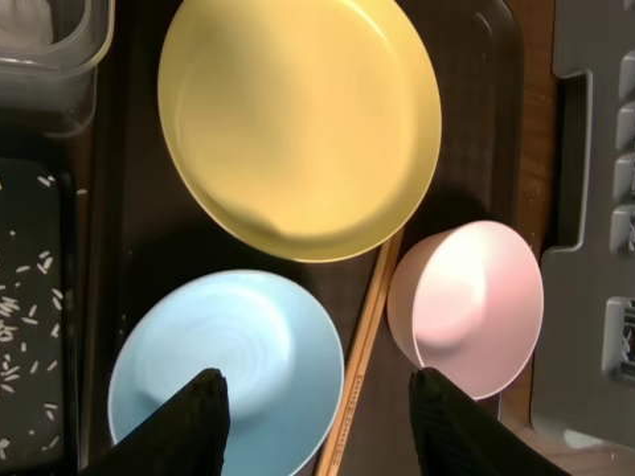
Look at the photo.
Which object, pixel (41, 390) or pixel (160, 439), has more distance to the camera?
pixel (41, 390)
Which object, pixel (60, 345) or pixel (536, 42), has more distance to the camera?
pixel (536, 42)
Which object, pixel (224, 44) or pixel (435, 230), has more distance to the camera?
pixel (435, 230)
Distance of pixel (156, 300) from the lens (inches)? Digits only.
9
